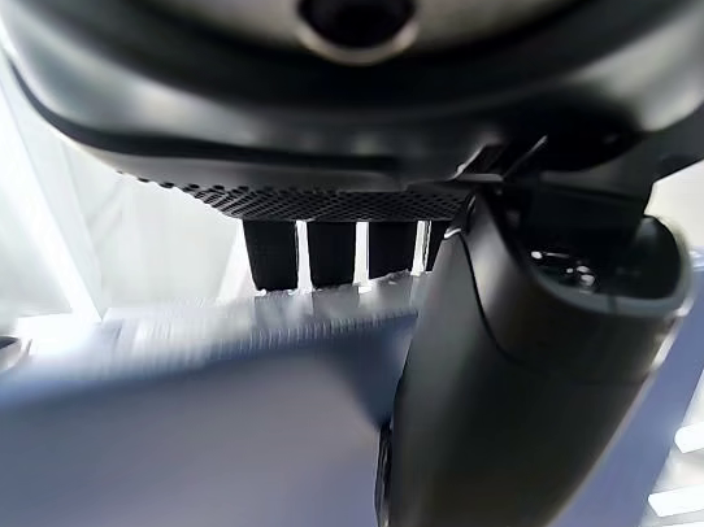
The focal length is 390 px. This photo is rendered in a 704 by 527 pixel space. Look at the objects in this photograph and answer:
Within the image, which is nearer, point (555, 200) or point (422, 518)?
point (555, 200)

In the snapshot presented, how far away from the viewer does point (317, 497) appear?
0.416 ft

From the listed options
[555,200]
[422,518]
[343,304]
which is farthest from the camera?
[343,304]

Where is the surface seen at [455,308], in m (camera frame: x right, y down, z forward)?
(0.019, 0.008, 0.072)

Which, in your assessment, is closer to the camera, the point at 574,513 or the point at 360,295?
the point at 360,295

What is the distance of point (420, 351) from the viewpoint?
0.09 m

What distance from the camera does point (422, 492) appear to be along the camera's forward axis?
0.297 feet

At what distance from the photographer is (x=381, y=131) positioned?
0.197 ft

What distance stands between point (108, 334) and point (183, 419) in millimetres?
31

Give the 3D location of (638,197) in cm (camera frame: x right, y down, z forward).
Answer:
(4.7, -1.1, 6.4)

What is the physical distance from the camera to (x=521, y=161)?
6.4 cm

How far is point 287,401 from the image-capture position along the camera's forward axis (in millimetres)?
111

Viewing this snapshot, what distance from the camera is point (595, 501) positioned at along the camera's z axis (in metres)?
0.16

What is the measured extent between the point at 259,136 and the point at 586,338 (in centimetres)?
6.1

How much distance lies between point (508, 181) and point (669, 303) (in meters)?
0.03

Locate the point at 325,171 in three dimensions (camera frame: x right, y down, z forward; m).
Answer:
(-0.004, -0.015, 0.068)

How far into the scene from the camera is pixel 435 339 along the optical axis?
0.08 metres

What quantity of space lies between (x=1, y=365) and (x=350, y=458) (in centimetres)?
9.7

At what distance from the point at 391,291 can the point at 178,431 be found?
72 mm

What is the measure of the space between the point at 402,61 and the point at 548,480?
8.0cm

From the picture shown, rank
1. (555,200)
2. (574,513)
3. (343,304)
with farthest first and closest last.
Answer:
(574,513)
(343,304)
(555,200)

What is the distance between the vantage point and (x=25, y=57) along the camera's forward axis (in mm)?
55

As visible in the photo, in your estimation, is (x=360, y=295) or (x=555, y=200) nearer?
(x=555, y=200)
